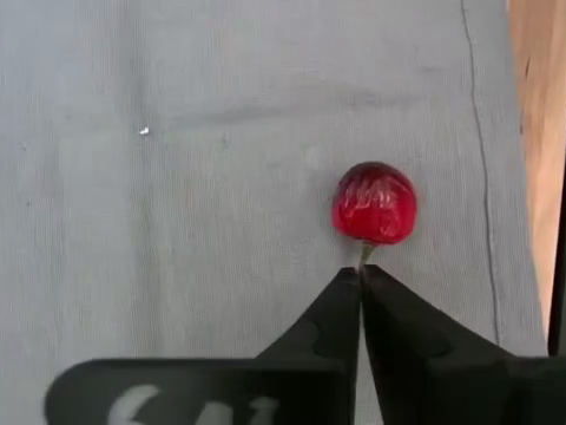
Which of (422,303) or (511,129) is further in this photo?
(511,129)

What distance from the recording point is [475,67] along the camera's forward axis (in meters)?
0.121

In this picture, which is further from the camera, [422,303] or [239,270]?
[239,270]

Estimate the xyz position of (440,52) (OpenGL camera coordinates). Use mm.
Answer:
(53, 53, -123)

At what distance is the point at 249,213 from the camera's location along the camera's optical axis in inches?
4.99

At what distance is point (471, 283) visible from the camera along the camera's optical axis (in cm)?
11.6

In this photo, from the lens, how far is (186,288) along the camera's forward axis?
128 millimetres

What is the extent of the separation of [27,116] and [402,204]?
0.130m

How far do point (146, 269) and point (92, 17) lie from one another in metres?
0.090

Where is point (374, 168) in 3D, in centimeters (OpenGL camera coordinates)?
(2.6, 1.3, -10.7)

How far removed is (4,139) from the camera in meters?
0.141

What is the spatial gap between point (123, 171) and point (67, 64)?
1.71 inches

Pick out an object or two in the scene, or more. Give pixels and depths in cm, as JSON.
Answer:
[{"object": "red cherry", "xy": [374, 204], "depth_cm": 10.3}]

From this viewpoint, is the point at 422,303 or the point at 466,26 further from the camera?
the point at 466,26

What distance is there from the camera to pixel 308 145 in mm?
126

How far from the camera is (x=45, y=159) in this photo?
0.453ft

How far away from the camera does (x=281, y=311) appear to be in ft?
0.403

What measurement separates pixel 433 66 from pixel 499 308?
0.082 m
